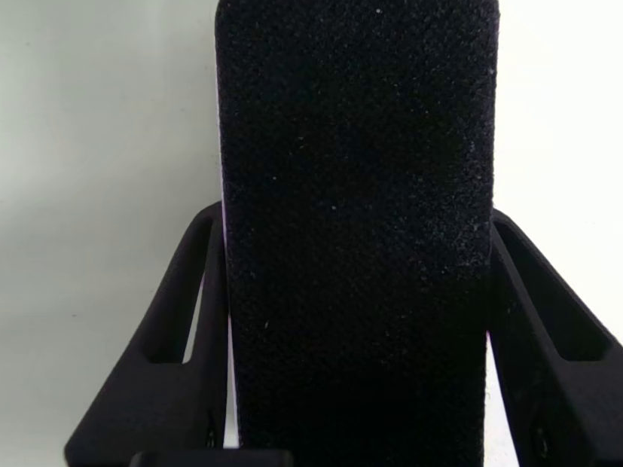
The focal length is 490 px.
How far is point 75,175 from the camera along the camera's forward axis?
0.415 ft

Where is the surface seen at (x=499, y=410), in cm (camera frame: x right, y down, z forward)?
(5.5, 5.2, 14.1)

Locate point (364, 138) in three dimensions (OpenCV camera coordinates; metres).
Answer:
(0.010, -0.019, 0.095)

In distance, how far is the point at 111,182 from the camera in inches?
5.00

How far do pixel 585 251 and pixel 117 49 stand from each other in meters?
0.135

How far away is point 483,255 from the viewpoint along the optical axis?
102mm

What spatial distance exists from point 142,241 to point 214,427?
0.197ft

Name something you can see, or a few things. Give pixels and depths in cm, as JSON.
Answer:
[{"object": "slab", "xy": [358, 145], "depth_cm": 9.6}]

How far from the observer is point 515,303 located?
0.096 metres

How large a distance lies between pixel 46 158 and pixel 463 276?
10.8cm

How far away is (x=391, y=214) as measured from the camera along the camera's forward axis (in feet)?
0.328

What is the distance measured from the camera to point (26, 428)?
0.453ft

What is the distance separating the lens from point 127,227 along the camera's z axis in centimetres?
12.9

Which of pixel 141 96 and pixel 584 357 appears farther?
pixel 141 96

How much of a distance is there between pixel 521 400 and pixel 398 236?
39 mm

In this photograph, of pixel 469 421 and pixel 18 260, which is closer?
pixel 469 421

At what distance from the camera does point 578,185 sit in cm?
13.0
